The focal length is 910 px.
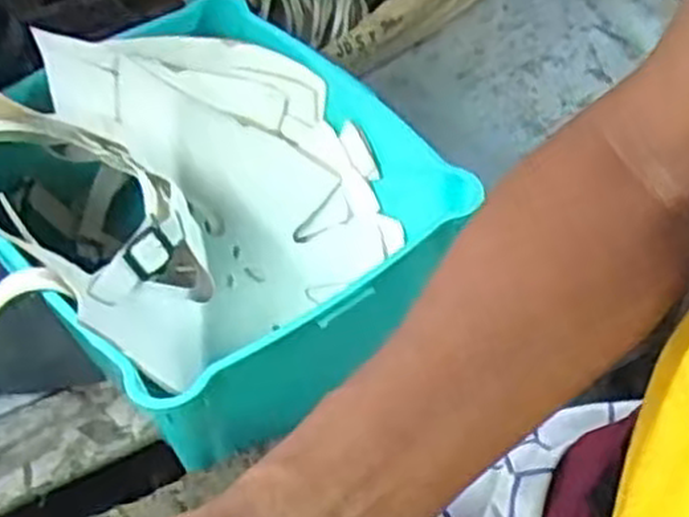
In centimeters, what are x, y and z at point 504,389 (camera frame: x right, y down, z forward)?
(6.9, 5.6, 38.7)

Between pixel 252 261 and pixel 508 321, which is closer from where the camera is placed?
pixel 508 321

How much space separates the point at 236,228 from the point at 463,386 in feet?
1.056

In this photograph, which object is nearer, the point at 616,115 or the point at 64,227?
the point at 616,115

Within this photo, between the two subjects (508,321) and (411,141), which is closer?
(508,321)

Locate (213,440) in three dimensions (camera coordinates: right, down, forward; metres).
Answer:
(-0.074, 0.105, 0.533)

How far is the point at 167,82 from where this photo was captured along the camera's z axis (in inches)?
27.46

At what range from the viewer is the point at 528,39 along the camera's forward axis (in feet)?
2.919

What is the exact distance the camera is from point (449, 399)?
1.241 ft

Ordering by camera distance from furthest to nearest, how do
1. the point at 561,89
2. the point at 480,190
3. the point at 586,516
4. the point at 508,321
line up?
the point at 561,89, the point at 480,190, the point at 586,516, the point at 508,321

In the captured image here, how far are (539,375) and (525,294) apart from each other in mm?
38

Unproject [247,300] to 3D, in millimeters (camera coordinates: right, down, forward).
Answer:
(-66, 29, 641)

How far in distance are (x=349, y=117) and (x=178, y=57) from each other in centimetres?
13.5

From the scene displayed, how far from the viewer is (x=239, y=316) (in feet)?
2.062

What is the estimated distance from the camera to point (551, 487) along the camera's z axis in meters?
0.516

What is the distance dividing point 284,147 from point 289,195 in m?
0.041

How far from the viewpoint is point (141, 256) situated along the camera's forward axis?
1.912 feet

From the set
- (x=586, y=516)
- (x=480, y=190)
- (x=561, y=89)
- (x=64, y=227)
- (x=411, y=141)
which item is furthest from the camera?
(x=561, y=89)

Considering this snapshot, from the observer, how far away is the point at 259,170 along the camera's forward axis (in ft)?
2.283

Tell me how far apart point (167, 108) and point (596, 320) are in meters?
0.405

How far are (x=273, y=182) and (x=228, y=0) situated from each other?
143 millimetres

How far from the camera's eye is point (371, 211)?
2.263 ft

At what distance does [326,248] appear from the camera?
0.688m
